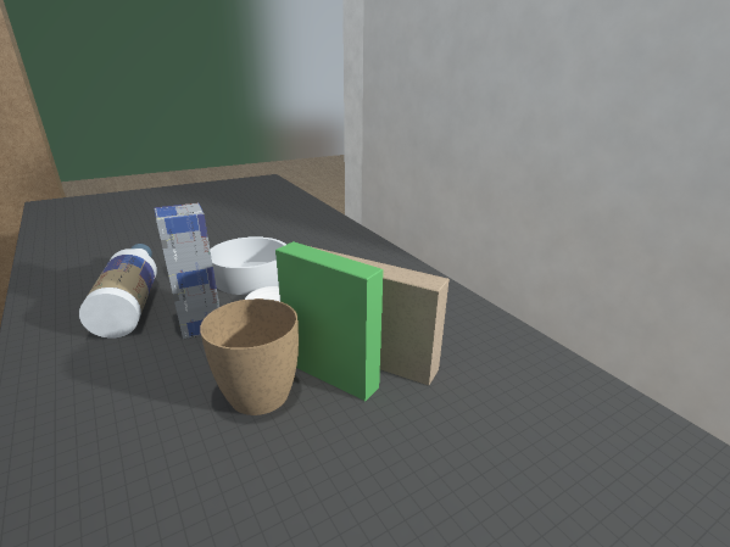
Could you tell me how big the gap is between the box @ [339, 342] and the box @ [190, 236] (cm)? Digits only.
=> 10.8
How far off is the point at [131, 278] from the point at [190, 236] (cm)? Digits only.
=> 13.1
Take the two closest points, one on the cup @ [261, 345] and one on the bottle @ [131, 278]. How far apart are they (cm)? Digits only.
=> 15.4
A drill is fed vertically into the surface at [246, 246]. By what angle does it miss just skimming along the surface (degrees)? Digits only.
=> 2
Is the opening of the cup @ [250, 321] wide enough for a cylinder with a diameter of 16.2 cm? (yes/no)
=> no
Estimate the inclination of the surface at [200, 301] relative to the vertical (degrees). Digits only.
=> 0
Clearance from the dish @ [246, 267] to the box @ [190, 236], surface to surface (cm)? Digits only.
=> 5.2
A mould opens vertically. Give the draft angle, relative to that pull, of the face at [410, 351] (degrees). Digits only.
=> 0
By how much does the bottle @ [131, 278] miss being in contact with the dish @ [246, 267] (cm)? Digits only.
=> 7.1
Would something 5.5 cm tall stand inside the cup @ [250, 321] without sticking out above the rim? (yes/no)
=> yes
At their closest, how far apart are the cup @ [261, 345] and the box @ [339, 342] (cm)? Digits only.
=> 1.0
